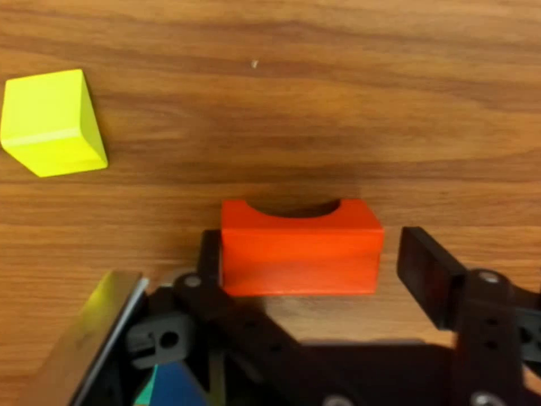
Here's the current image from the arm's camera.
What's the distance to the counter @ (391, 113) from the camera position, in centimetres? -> I'd estimate 16.4 centimetres.
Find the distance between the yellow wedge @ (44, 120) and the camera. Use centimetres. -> Its depth is about 14.1 centimetres.
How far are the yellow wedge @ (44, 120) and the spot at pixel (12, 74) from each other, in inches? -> It's about 1.1 inches.
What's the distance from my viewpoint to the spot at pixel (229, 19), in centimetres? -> That's 14.8 centimetres.
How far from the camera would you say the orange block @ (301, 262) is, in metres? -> About 0.154 metres.
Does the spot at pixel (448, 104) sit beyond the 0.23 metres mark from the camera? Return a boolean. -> false
